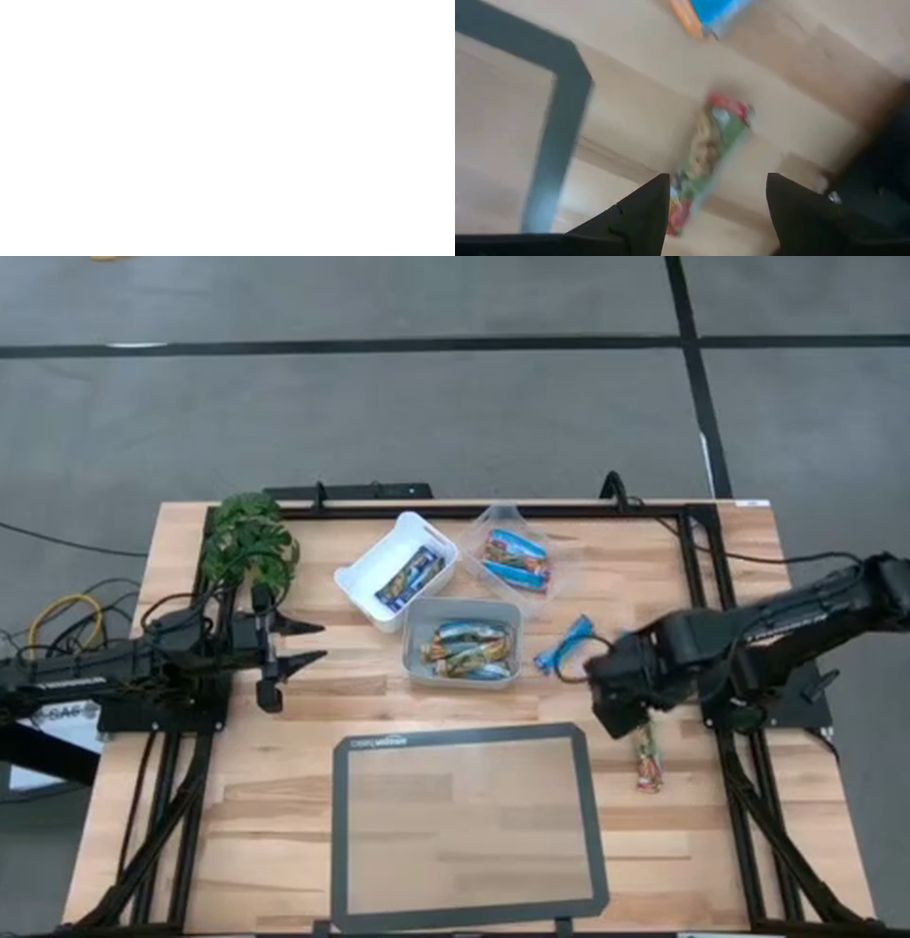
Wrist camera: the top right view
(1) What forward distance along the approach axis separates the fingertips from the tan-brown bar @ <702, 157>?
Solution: 0.076 meters
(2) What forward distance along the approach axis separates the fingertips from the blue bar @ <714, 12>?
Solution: 0.063 meters
